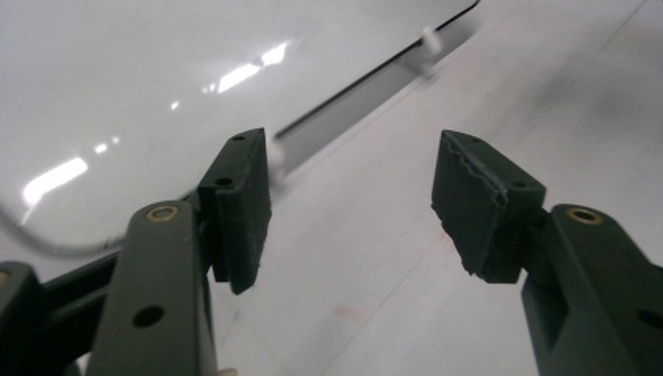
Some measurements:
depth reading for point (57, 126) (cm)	15.1
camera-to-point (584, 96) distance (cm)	29.1
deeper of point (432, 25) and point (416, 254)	point (432, 25)
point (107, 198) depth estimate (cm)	15.9
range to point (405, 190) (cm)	22.5
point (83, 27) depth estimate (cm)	15.9
